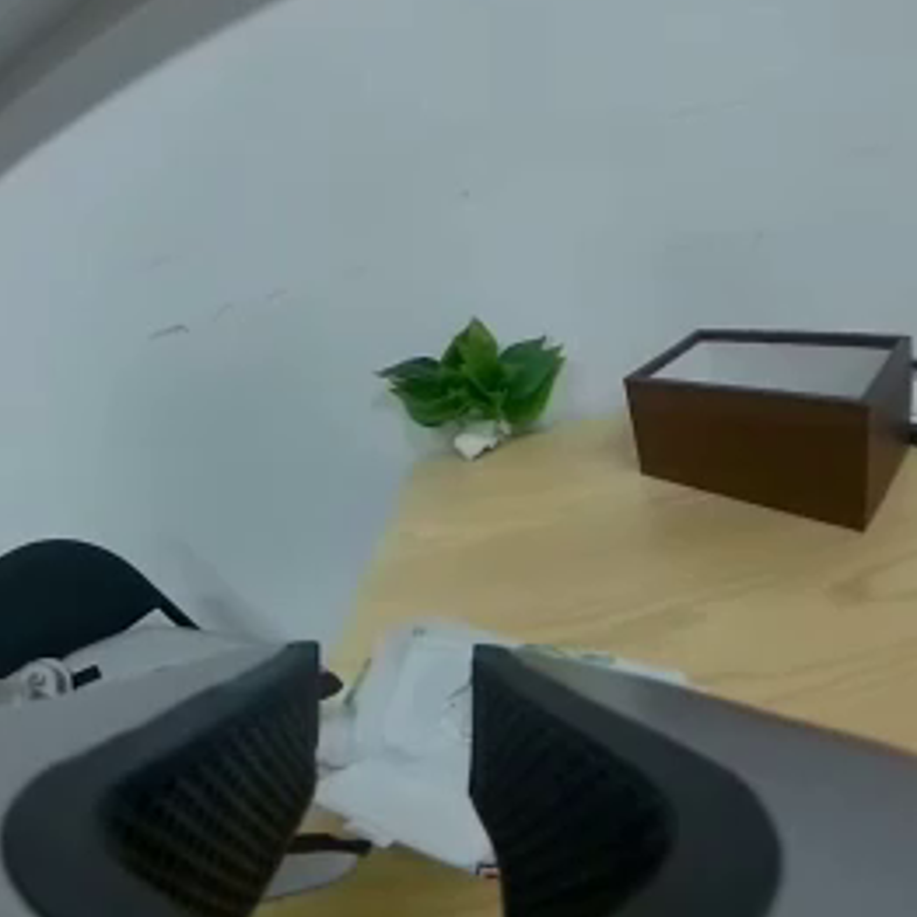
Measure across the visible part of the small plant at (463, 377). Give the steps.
True size ~ 18.3 cm
Endpoints: (402, 360), (547, 401)
Size in the image = sqrt((547 - 402)**2 + (401 - 360)**2) = 151 px
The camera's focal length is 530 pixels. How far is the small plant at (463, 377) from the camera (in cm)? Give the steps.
Distance from the camera = focal length * true size / size in the image = 530 * 18.3 / 151 = 64.2 cm
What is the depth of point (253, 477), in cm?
78.9
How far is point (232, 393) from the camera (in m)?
0.748
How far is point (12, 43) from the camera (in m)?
0.613
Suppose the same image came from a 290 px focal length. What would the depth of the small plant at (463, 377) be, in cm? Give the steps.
Distance from the camera = focal length * true size / size in the image = 290 * 18.3 / 151 = 35.1 cm
